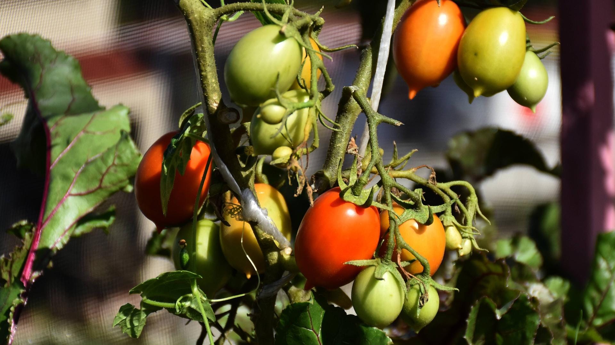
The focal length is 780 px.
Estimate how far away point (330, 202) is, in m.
0.460
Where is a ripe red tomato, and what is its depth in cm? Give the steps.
Pixel: (335, 240)
Opposite edges: (309, 288), (353, 203)
Apparent size = √((353 − 309)² + (288 − 203)²) = 96 px
Actual size ≈ 5.6 cm
Depth = focal length × actual size / apparent size = 780 × 5.6 / 96 = 45.5 cm
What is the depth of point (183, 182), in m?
0.501
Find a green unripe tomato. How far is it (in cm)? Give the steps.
Pixel: (492, 50)
Opposite edges: (477, 96), (506, 7)
Apparent size = √((506 − 477)² + (96 − 7)²) = 94 px
Actual size ≈ 6.0 cm
Depth = focal length × actual size / apparent size = 780 × 6.0 / 94 = 49.8 cm
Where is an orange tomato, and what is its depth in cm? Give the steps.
Pixel: (180, 184)
Opposite edges: (154, 222), (197, 141)
Apparent size = √((197 − 154)² + (222 − 141)²) = 92 px
Actual size ≈ 6.0 cm
Depth = focal length × actual size / apparent size = 780 × 6.0 / 92 = 50.9 cm
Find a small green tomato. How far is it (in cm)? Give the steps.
Pixel: (203, 256)
Opposite edges: (189, 222), (217, 291)
Apparent size = √((217 − 189)² + (291 − 222)²) = 74 px
Actual size ≈ 5.0 cm
Depth = focal length × actual size / apparent size = 780 × 5.0 / 74 = 52.7 cm
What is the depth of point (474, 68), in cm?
50.2
